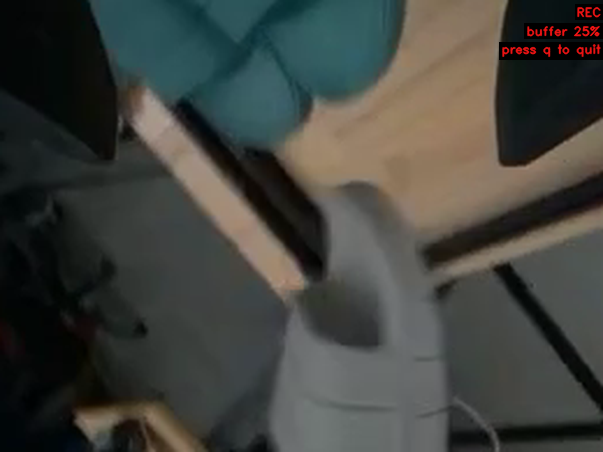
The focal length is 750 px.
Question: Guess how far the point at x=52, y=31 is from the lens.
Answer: 0.09 m.

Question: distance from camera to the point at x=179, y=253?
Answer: 3.11 m.

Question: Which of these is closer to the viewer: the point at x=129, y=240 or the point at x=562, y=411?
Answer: The point at x=562, y=411.

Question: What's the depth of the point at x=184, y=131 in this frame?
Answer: 0.81 m.

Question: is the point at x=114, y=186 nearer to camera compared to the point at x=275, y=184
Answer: Nope.

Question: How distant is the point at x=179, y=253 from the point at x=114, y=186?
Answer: 0.37 m.

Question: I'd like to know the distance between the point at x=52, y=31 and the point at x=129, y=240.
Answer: 3.33 m.

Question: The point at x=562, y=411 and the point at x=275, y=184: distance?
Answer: 1.71 m.

